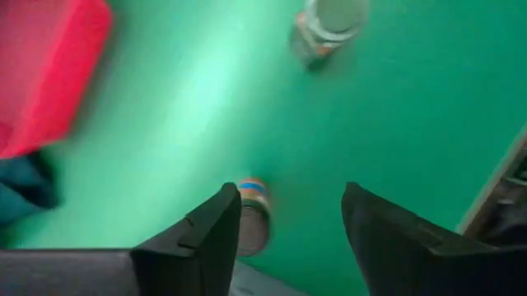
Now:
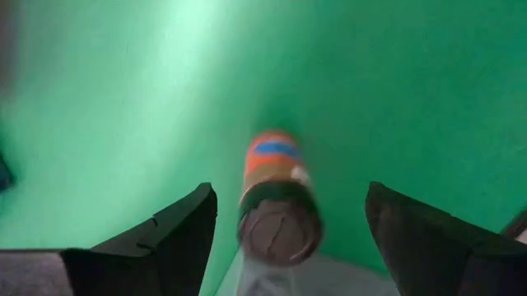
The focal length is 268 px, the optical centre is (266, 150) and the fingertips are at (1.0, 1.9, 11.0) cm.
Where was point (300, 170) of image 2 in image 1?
[265, 200]
